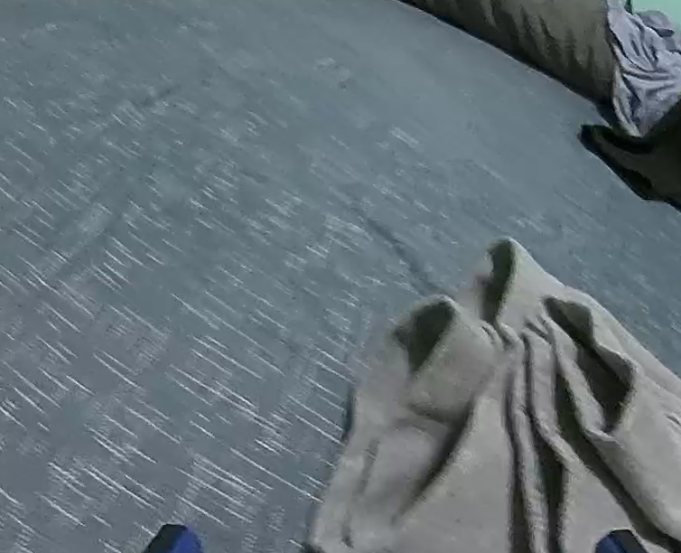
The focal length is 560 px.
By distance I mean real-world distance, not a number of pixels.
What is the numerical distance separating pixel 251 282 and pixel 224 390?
57 millimetres

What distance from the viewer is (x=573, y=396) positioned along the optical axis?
15.4 centimetres

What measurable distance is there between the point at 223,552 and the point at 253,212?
0.16 meters

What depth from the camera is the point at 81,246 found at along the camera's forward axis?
20.8 cm

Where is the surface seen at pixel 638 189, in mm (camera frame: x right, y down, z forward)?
(319, -107, 544)

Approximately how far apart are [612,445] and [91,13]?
1.473ft

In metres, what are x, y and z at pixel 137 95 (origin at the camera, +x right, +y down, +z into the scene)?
(-0.121, -0.111, 0.307)

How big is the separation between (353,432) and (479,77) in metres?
0.51

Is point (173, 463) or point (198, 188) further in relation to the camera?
point (198, 188)

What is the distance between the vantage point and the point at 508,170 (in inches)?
16.65

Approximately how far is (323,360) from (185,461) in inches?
2.78

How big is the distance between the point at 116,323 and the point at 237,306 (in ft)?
0.16

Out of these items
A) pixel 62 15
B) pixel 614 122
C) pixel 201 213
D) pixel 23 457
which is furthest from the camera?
pixel 614 122

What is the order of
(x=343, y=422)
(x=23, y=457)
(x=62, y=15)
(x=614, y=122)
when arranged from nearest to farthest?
(x=23, y=457) < (x=343, y=422) < (x=62, y=15) < (x=614, y=122)

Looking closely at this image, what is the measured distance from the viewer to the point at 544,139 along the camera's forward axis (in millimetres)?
517

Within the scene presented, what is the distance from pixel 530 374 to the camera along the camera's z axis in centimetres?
16.0

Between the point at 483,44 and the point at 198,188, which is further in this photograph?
the point at 483,44

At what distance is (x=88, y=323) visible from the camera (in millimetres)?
185

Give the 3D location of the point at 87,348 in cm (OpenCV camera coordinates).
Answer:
(-8.8, 2.2, 17.8)

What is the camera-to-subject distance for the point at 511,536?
0.14 metres

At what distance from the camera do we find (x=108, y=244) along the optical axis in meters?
0.21

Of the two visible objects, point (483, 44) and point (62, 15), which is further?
point (483, 44)

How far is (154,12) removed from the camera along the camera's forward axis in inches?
16.36
